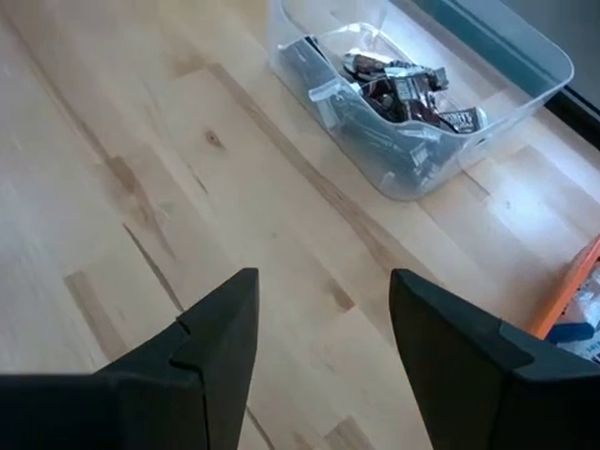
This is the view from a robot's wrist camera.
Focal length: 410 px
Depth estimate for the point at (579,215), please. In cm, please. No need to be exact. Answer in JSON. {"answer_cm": 31}
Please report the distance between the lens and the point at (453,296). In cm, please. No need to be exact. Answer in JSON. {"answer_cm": 9}
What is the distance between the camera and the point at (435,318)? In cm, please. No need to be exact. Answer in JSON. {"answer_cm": 8}
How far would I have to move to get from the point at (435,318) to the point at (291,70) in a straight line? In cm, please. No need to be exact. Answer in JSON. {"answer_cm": 29}
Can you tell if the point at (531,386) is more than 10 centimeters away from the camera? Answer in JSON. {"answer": false}
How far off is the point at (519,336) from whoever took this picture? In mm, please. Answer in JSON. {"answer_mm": 71}
